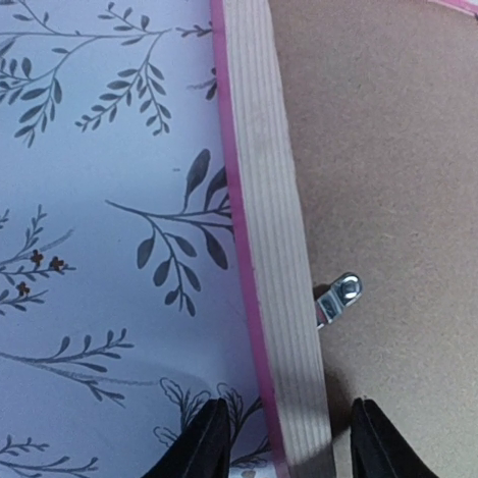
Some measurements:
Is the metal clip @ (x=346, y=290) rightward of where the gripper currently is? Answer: yes
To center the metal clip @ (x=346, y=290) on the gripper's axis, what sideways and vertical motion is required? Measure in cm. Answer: 1.7 centimetres to the right, 2.8 centimetres up
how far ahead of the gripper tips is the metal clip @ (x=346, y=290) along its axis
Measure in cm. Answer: 2.6 centimetres
